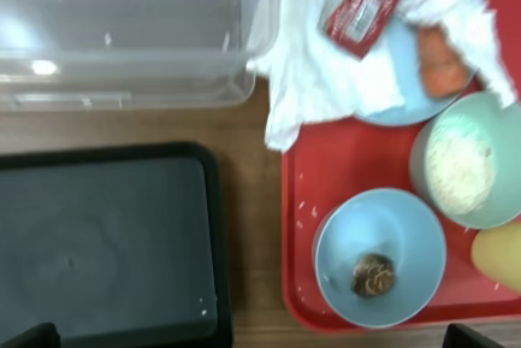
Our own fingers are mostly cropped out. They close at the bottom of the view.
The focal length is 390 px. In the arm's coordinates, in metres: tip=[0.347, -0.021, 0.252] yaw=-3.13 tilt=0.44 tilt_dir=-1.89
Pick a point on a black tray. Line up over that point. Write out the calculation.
Black tray: at (67, 239)
Going straight down, the gripper lands at: (210, 232)
Offset right in the image ≈ -0.120 m
Offset up in the image ≈ -0.006 m
Image right, in the arm's axes = (cos(yaw), sin(yaw)) = (cos(-3.13), sin(-3.13)) = (-1.000, -0.012)
Image up, in the arm's axes = (-sin(yaw), cos(yaw)) = (0.012, -1.000)
Move = offset right × image right + offset up × image up = -0.120 × (-1.000, -0.012) + (-0.006) × (0.012, -1.000) = (0.120, 0.007) m
Goal = tip + move = (0.347, -0.021) + (0.120, 0.007) = (0.467, -0.014) m
Distance to move = √(0.120² + 0.007²) = 0.120 m
Already lined up (within 0.02 m)? 0.120 ≥ 0.02, so no
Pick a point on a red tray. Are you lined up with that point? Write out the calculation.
Red tray: at (345, 159)
Going straight down, the gripper lands at: (210, 232)
Offset right in the image ≈ 0.126 m
Offset up in the image ≈ 0.067 m
Image right, in the arm's axes = (cos(yaw), sin(yaw)) = (cos(-3.13), sin(-3.13)) = (-1.000, -0.012)
Image up, in the arm's axes = (-sin(yaw), cos(yaw)) = (0.012, -1.000)
Move = offset right × image right + offset up × image up = 0.126 × (-1.000, -0.012) + 0.067 × (0.012, -1.000) = (-0.125, -0.069) m
Goal = tip + move = (0.347, -0.021) + (-0.125, -0.069) = (0.222, -0.090) m
Distance to move = √((-0.125)² + (-0.069)²) = 0.143 m
Lined up (within 0.02 m)? 0.143 ≥ 0.02, so no
